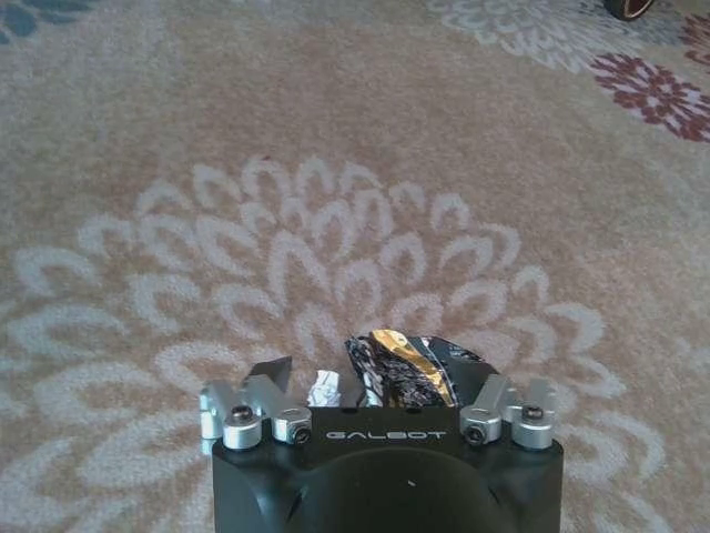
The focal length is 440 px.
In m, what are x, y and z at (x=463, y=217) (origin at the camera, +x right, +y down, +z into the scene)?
(0.104, -0.049, 0.401)

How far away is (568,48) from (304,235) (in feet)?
1.951

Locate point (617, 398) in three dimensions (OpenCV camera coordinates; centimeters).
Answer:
(20.0, 9.6, 32.2)

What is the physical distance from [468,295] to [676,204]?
32.0 cm

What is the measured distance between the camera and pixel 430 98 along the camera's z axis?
0.506 metres

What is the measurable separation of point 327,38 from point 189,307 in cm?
40.4

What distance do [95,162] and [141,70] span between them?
0.136 m

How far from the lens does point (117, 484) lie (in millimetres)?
224

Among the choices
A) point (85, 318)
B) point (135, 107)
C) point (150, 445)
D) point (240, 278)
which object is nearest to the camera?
point (150, 445)

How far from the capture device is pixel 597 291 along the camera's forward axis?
0.382 m

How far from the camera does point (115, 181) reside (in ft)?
1.109

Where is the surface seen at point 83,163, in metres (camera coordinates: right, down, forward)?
(-0.211, -0.084, 0.341)

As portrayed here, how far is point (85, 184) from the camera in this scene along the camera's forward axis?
33.0 cm

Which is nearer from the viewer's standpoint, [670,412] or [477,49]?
[670,412]

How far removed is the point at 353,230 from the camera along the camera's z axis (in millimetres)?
364

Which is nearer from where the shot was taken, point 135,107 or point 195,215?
point 195,215

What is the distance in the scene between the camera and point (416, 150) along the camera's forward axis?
445 mm

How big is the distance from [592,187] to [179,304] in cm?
43.7

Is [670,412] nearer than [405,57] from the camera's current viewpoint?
Yes

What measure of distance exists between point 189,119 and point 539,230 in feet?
1.130

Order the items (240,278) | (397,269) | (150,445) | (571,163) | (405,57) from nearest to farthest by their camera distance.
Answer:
(150,445), (240,278), (397,269), (571,163), (405,57)

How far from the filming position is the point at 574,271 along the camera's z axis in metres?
0.390

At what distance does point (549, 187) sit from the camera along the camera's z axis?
0.456 m
